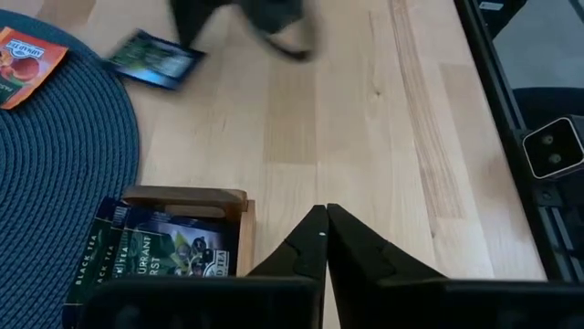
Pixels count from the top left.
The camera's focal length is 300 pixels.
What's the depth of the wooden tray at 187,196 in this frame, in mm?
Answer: 165 mm.
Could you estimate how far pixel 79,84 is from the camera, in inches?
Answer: 10.3 in.
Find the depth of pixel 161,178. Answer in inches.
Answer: 9.3 in.
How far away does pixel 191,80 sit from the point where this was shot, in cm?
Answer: 28.0 cm.
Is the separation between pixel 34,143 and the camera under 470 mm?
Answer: Yes.
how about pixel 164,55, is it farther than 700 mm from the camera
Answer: No.
